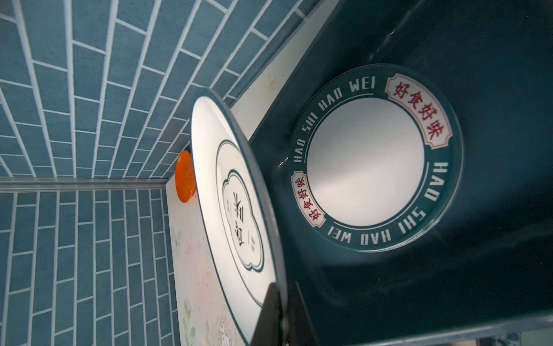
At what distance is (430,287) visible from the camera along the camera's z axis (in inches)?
6.58

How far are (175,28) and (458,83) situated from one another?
369 millimetres

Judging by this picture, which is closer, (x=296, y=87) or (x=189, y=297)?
(x=296, y=87)

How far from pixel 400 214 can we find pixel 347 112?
0.115m

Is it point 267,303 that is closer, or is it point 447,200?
point 267,303

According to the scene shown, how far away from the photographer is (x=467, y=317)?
12.2 centimetres

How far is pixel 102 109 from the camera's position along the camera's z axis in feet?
1.330

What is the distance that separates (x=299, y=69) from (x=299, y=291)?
217mm

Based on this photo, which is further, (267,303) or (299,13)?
(299,13)

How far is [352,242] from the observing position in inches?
8.33

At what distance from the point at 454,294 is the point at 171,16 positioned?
436 millimetres

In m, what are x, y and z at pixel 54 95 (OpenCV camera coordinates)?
(-0.407, -0.143, 0.350)

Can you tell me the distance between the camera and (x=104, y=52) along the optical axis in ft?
0.992

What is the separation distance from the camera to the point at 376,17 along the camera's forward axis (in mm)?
205

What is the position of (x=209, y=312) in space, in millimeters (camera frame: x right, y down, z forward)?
(-195, 333, 526)

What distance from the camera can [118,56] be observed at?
1.029 ft

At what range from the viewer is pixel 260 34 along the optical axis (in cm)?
33.7

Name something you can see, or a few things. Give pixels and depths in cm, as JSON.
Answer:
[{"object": "lettered plate", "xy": [365, 161], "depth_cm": 20.6}]
